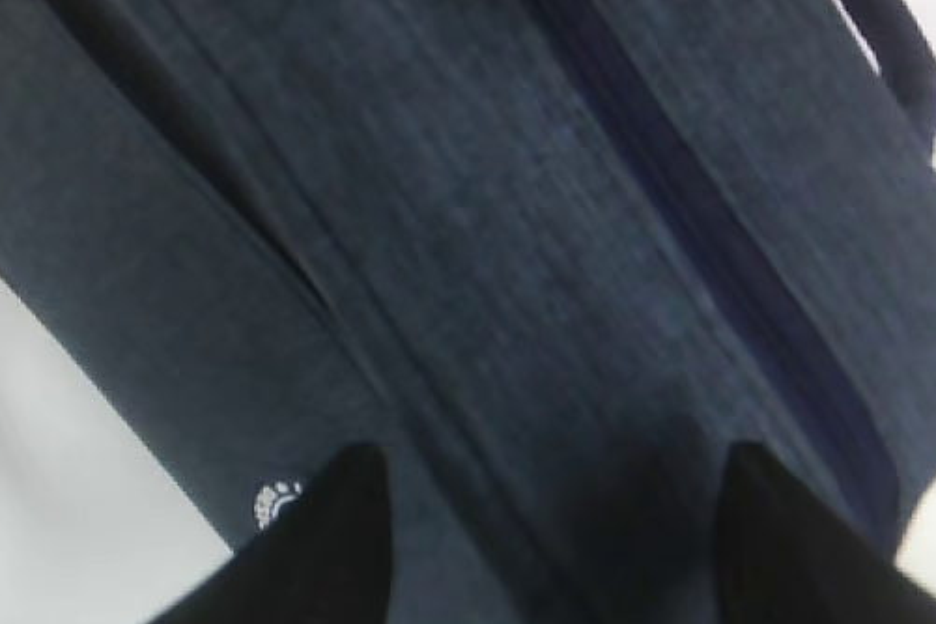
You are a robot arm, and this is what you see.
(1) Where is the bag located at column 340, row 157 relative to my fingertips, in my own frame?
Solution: 2.7 centimetres left, 4.8 centimetres up, 1.1 centimetres forward
